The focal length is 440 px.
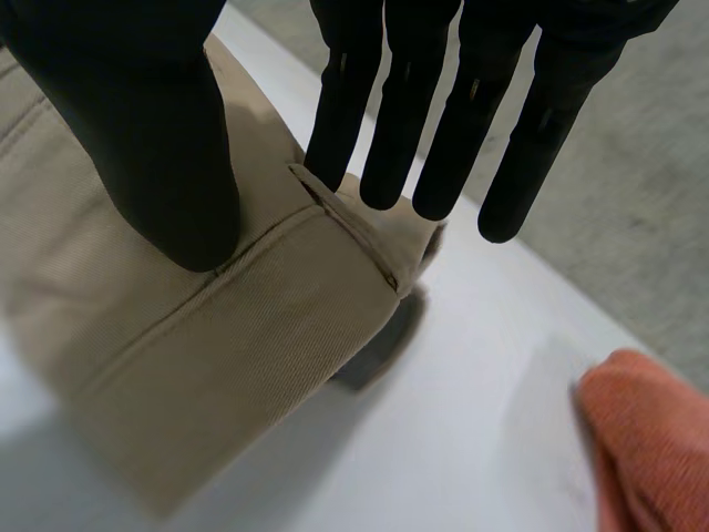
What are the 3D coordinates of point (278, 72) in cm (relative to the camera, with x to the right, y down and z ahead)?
(-8.7, -22.8, 52.3)

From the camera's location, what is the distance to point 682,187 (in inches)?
19.29

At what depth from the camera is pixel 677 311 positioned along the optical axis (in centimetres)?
52.4

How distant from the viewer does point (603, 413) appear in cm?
26.4

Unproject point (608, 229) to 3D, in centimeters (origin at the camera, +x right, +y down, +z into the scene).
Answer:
(31.8, -4.0, 53.4)

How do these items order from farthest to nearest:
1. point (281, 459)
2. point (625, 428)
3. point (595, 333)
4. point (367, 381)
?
1. point (595, 333)
2. point (625, 428)
3. point (367, 381)
4. point (281, 459)

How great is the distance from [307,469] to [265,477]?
0.017m

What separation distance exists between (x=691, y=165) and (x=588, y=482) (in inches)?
16.33

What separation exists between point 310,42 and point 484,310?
0.499 m

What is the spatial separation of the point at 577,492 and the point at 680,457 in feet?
0.171

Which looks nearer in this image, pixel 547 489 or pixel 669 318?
pixel 547 489

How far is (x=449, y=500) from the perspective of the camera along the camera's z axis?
0.178m

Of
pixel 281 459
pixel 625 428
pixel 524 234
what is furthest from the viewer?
pixel 524 234

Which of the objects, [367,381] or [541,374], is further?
[541,374]

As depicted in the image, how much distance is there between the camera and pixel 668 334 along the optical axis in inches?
21.05

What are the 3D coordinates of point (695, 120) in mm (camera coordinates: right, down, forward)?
(375, -155, 470)

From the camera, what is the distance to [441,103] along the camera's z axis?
0.579 metres

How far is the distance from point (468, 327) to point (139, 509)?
0.229 m

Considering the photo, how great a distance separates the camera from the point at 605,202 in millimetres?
528

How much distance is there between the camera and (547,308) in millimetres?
432

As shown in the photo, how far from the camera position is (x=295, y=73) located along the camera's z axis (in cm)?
57.0

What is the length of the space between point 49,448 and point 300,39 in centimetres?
65.2

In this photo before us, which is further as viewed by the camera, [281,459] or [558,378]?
[558,378]
